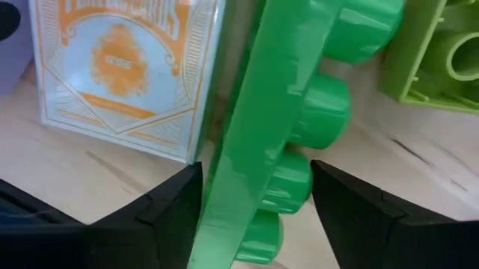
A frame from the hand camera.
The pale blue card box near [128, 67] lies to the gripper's left.
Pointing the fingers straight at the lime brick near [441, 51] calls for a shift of 51 mm to the right and 53 mm up.
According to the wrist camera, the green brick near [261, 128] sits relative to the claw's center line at 30 mm up.
